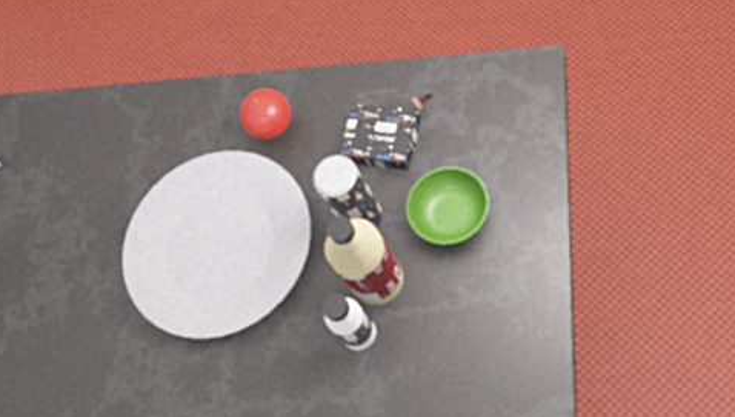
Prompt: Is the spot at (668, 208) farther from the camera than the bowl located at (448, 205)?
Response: yes

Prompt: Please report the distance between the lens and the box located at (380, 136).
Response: The box located at (380, 136) sits about 1.35 metres away.

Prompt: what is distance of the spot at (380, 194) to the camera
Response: About 1.34 metres from the camera.

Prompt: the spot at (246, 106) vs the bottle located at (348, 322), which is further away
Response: The spot at (246, 106), by depth.

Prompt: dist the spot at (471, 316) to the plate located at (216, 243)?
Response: I'd say 0.36 metres.

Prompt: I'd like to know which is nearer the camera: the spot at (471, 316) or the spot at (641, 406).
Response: The closer one is the spot at (471, 316).

